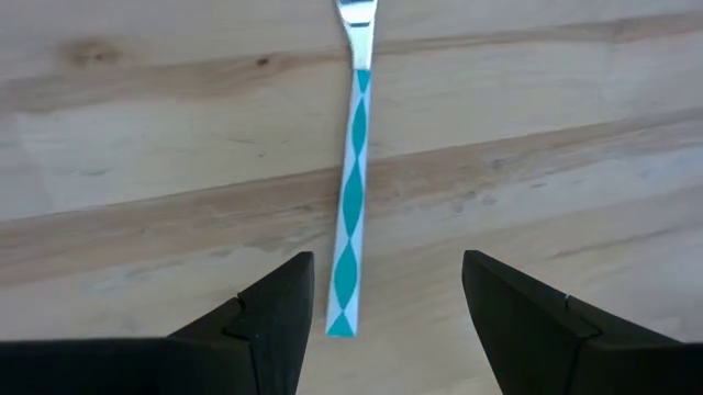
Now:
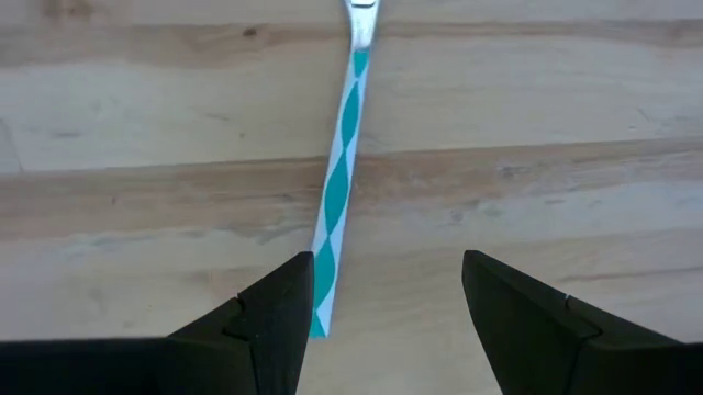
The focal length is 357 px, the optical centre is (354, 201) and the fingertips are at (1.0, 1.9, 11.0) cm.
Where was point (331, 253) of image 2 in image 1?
[352, 255]
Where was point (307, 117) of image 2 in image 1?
[318, 133]
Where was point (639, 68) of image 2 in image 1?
[594, 62]
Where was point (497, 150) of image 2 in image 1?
[486, 145]
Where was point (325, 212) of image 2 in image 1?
[344, 218]
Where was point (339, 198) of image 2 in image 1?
[356, 203]
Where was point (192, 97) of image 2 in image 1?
[212, 125]
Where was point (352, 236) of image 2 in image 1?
[369, 238]
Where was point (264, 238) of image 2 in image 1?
[287, 250]
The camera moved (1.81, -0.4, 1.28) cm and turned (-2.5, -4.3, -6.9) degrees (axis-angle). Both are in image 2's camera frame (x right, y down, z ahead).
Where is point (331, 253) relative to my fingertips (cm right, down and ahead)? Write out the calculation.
In image 1: (352, 255)
Lens distortion: small
Corrected for the turn = (352, 255) rotated by (2.5, 4.3, 6.9) degrees = (373, 240)
Shift in x = 373 - 331 = 42 px
Pixels from centre = 373 - 354 = 19 px
Depth = (focal length * move right - pixels from centre * move ahead) / shift = (357 * 1.81 - 19 * 1.28) / 42 = (646.17 - 24.32) / 42 = 621.85 / 42 = 14.8 cm
Right of the camera = (x - centre x) * depth / focal length = (331 - 354) * 14.8 / 357 = -1.0 cm
Down from the camera = (y - centre y) * depth / focal length = (253 - 201) * 14.8 / 357 = 2.2 cm
From the fingertips = (right, down, depth) - fingertips = (-1.0, 2.2, 14.8) - (1.0, 1.9, 11.0) = (-2.0, 0.3, 3.8) cm
Is that point where the fingertips would close? no
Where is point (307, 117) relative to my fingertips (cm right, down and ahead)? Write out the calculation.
In image 1: (318, 133)
Lens distortion: small
Corrected for the turn = (318, 133) rotated by (2.5, 4.3, 6.9) degrees = (354, 115)
Shift in x = 354 - 307 = 47 px
Pixels from centre = 354 - 354 = 0 px
Depth = (focal length * move right - pixels from centre * move ahead) / shift = (357 * 1.81 - 0 * 1.28) / 47 = (646.17 - 0) / 47 = 646.17 / 47 = 13.7 cm
Right of the camera = (x - centre x) * depth / focal length = (307 - 354) * 13.7 / 357 = -1.8 cm
Down from the camera = (y - centre y) * depth / focal length = (117 - 201) * 13.7 / 357 = -3.2 cm
From the fingertips = (right, down, depth) - fingertips = (-1.8, -3.2, 13.7) - (1.0, 1.9, 11.0) = (-2.8, -5.1, 2.7) cm
Is that point where the fingertips would close? no
